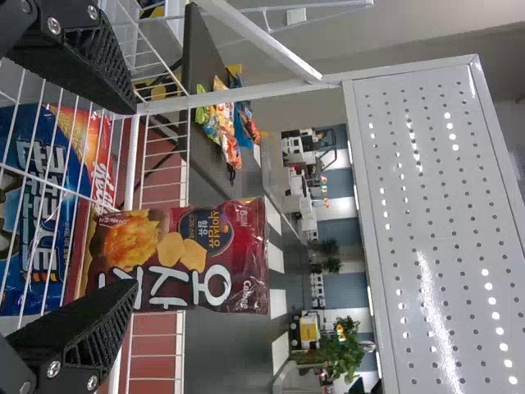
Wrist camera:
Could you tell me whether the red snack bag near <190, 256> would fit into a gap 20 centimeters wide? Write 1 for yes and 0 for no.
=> 1
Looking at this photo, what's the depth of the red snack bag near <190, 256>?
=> 39.1 centimeters.
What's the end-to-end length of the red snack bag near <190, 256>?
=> 21.0 centimeters.
